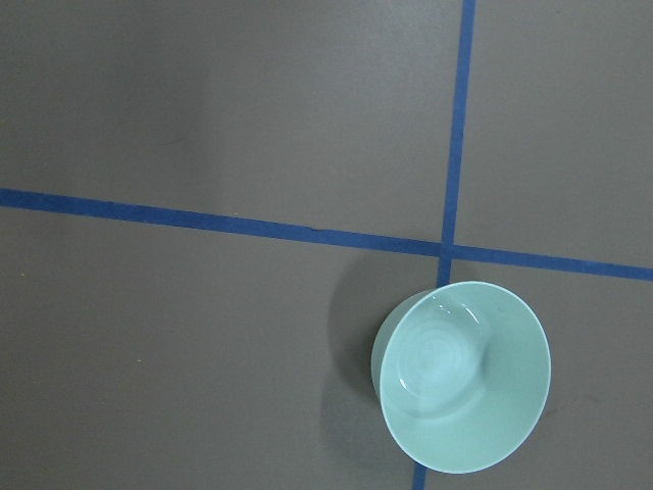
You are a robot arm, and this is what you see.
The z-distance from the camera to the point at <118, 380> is 0.284 m.
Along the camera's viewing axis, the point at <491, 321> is 0.331 m out.
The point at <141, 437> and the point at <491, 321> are 0.241 m apart.
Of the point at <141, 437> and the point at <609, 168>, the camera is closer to the point at <141, 437>.
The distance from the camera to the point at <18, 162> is 0.266 m.
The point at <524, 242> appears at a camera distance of 0.351 m.
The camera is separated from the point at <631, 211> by 0.374 m.
